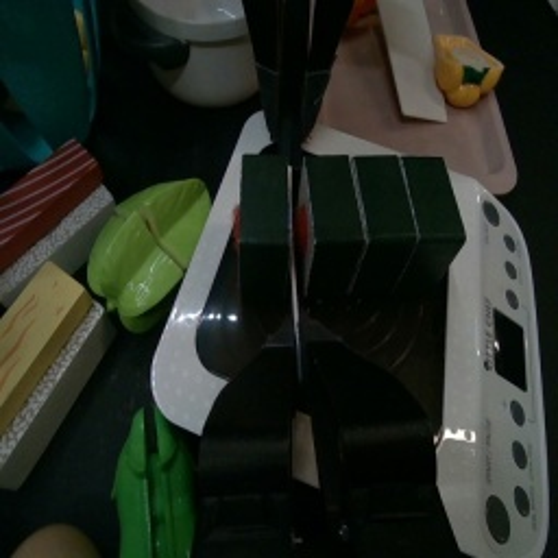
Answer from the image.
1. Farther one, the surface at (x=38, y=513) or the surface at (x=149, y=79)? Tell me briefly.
That's the surface at (x=149, y=79).
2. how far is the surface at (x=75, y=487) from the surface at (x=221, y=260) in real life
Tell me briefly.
About 102 mm, straight-line.
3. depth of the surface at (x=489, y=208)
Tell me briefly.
It's about 197 mm away.
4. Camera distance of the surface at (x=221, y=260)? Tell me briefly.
That's 166 mm.
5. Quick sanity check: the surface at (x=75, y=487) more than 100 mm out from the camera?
yes
